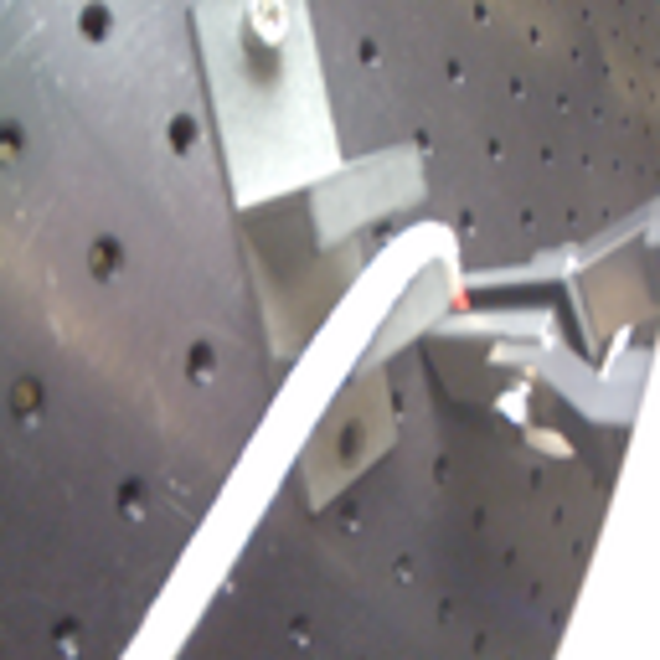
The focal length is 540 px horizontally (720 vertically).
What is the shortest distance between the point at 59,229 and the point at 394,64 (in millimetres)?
89

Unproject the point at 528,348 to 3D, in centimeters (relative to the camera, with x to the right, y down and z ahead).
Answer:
(3.9, 0.2, 10.5)

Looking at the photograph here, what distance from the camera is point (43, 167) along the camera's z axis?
0.273 feet

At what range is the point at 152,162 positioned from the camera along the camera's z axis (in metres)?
0.10

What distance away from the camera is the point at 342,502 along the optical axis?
12.6 centimetres

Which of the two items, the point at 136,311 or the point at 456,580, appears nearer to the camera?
the point at 136,311

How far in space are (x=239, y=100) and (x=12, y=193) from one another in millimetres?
46

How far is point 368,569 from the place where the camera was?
13.1 centimetres

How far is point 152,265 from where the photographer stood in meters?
0.10

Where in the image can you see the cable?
(322, 399)

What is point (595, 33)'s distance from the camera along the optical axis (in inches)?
8.45

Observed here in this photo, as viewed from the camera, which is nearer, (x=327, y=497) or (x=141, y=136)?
(x=141, y=136)

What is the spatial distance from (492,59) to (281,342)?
0.344ft

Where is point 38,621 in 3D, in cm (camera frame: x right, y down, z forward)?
(-5.3, 3.9, 8.2)

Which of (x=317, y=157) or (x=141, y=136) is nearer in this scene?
(x=141, y=136)

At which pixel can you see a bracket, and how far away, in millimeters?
(306,162), 114 millimeters

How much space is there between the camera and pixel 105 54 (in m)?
0.09

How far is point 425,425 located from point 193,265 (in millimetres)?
71

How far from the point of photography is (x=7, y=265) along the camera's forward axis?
0.262 feet
